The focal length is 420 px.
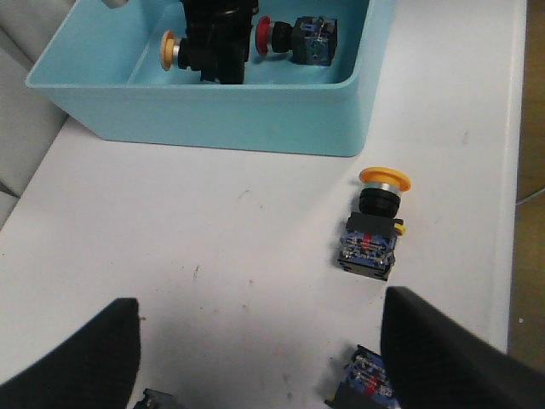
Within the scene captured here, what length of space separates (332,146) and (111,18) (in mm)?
293

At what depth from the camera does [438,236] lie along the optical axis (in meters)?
0.318

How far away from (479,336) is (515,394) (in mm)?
250

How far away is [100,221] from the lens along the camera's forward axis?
16.69 inches

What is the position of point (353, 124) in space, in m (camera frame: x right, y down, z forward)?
(0.062, -0.047, 0.323)

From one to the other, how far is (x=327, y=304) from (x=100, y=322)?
0.253 meters

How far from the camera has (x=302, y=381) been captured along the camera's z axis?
0.998ft

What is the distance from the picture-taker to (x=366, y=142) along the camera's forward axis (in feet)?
1.222

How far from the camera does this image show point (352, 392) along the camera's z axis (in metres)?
0.264

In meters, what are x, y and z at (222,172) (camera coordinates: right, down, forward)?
(-0.049, -0.013, 0.406)

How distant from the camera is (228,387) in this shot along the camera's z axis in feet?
1.045

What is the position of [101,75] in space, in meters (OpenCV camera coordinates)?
(-0.189, -0.122, 0.464)

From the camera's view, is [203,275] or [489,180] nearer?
[489,180]

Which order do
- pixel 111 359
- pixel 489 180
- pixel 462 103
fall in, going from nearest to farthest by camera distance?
pixel 111 359
pixel 489 180
pixel 462 103

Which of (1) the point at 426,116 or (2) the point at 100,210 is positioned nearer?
(1) the point at 426,116

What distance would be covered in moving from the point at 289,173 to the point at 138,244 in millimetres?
159

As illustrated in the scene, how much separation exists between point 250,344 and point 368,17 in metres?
0.256

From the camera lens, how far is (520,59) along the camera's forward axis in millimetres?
364

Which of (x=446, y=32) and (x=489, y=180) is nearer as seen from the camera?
(x=489, y=180)

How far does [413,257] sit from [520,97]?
6.50 inches

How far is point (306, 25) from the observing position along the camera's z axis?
16.51 inches

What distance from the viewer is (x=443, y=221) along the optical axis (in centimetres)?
32.2

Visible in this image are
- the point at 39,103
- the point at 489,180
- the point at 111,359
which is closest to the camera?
the point at 111,359
